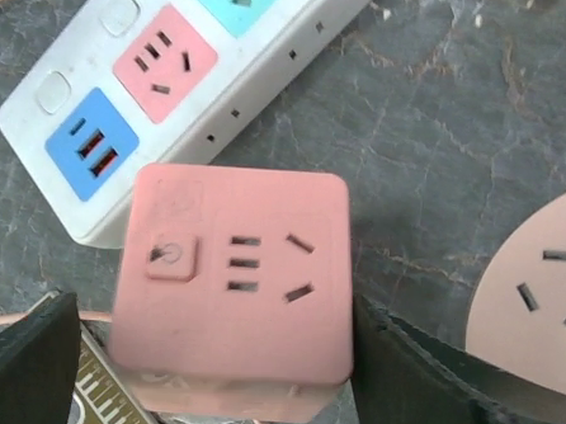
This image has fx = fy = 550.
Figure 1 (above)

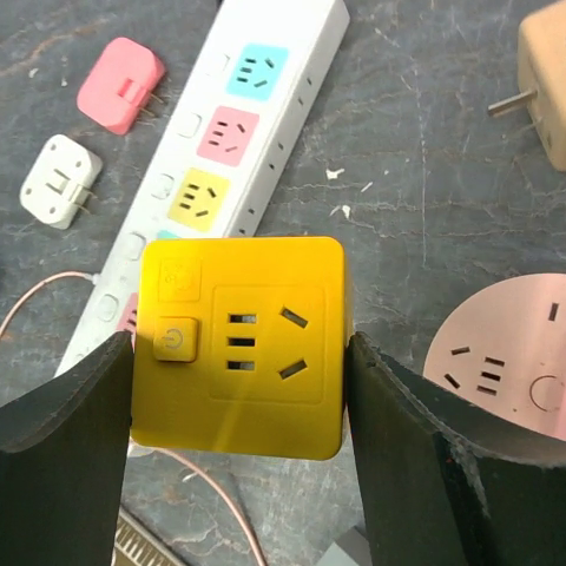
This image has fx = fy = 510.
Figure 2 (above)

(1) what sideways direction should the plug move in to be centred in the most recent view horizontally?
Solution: right
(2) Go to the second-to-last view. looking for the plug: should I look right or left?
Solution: left
